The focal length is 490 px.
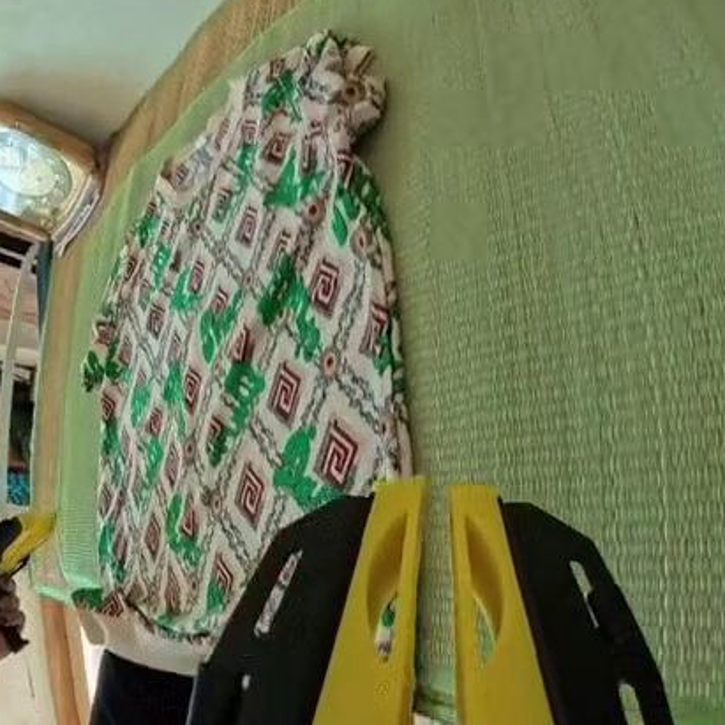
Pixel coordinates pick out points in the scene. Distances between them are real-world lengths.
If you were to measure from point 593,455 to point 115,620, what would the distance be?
2.134 ft

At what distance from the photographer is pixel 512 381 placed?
257mm

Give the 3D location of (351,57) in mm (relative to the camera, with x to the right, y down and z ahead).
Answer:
(-18, -295, 447)

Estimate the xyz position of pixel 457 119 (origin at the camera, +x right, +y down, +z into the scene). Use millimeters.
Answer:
(61, -174, 334)

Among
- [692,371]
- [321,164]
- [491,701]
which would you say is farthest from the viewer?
[321,164]

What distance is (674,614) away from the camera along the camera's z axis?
0.543 ft

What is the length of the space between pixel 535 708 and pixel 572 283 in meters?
0.230

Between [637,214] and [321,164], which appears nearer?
[637,214]

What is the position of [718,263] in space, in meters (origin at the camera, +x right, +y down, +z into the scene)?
(0.162, -0.056, 0.197)

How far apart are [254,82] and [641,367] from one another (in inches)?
21.42

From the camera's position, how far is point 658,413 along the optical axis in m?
0.199

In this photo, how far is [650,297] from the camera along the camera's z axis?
0.216 m

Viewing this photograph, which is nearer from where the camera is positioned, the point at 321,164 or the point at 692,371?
the point at 692,371

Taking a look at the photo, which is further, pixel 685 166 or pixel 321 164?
pixel 321 164

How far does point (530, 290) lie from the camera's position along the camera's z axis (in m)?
0.264

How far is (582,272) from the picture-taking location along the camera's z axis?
0.806 ft

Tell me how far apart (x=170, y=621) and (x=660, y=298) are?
54.7 cm

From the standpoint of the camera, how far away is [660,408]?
7.84 inches

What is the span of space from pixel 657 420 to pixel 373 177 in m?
0.275

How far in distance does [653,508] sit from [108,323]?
0.778 metres

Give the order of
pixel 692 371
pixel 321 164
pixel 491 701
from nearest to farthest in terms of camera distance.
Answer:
pixel 491 701, pixel 692 371, pixel 321 164

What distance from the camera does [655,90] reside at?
0.784 ft

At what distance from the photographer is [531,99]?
0.295m
